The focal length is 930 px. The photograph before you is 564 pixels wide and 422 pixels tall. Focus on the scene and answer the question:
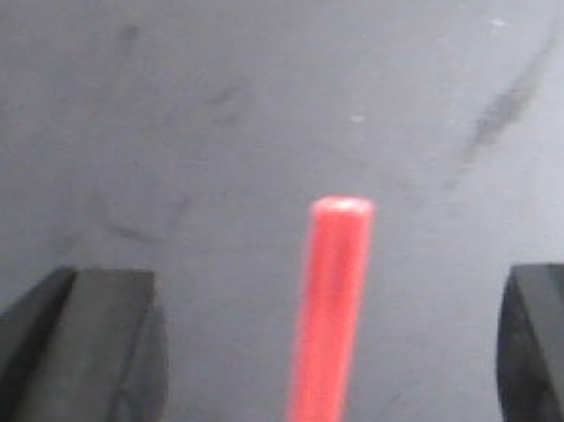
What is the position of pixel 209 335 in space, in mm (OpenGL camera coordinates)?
(-16, -28, -222)

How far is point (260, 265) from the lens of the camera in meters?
0.224

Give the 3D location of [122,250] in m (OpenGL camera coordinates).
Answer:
(-0.038, -0.009, -0.227)

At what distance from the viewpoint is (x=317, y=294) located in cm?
12.2

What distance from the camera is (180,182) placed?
0.229 meters

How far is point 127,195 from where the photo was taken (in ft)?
0.753

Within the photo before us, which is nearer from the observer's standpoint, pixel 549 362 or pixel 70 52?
pixel 549 362

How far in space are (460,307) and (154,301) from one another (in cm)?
12.7

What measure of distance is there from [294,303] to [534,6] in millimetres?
97

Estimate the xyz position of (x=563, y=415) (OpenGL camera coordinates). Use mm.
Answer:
(26, -18, -87)

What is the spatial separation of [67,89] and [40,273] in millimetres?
45

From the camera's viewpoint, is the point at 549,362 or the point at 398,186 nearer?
the point at 549,362

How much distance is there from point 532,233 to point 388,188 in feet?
0.117

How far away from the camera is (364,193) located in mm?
226

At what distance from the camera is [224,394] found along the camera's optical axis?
21.9 cm

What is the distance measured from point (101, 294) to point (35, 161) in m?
0.134

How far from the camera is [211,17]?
23.7 centimetres

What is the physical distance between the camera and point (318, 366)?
0.126 metres

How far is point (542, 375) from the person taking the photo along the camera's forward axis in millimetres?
95

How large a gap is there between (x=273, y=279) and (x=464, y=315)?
0.045 meters

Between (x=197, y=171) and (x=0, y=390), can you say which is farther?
(x=197, y=171)
